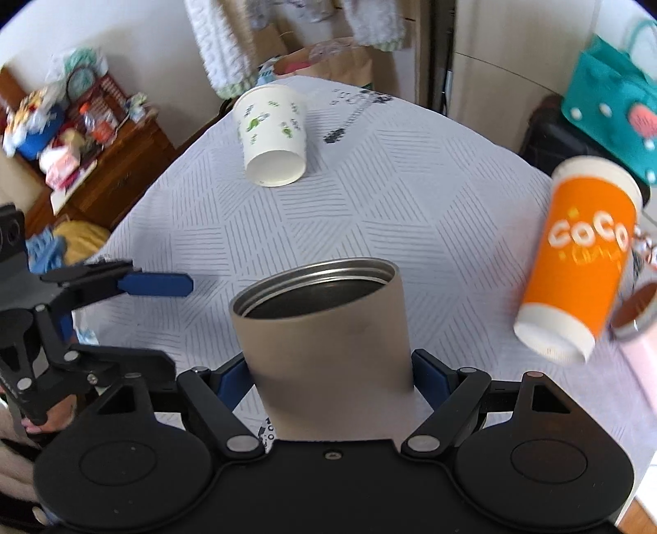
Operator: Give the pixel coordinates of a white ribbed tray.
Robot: no white ribbed tray visible
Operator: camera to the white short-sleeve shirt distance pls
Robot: white short-sleeve shirt not found
